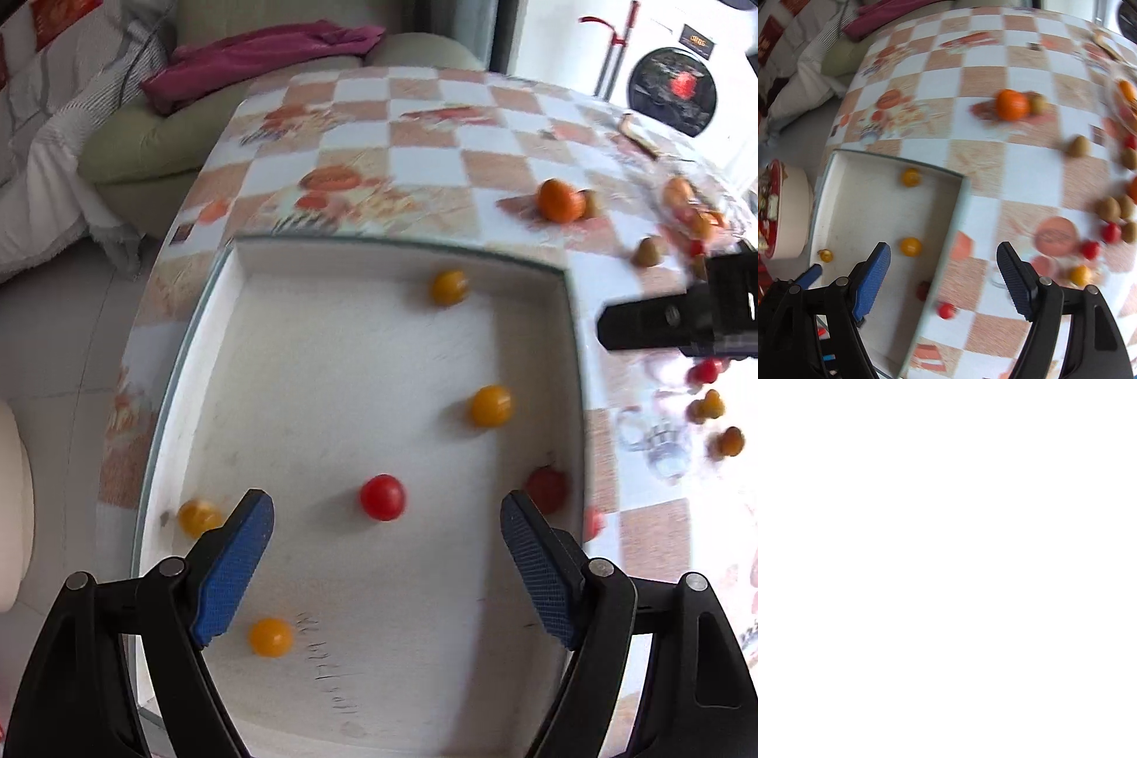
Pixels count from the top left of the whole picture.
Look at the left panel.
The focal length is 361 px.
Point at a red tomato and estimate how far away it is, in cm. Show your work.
Pixel: (381, 496)
Endpoints: (362, 509), (405, 488)
Span in the image = sqrt((405 - 362)^2 + (509 - 488)^2) = 48 px
Actual span ≈ 2.2 cm
Depth = focal length * actual span / span in the image = 361 * 2.2 / 48 = 16.5 cm
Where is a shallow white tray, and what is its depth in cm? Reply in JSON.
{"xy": [569, 349], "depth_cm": 17.1}
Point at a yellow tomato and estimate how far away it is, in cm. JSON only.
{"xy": [269, 637], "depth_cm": 13.2}
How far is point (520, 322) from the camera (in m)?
0.207
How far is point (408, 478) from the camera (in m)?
0.175
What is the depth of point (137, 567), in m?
0.132
